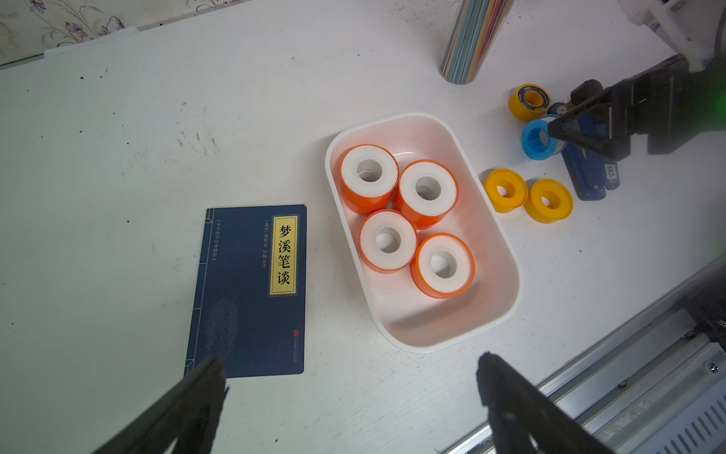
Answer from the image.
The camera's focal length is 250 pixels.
In a horizontally flipped print of this photo, which half, left or right, should you tell a friend to check for the navy booklet seen at <247, 294>? Right
If the left and right halves of the photo were swapped, would the navy booklet seen at <247, 294> end up in the left half? No
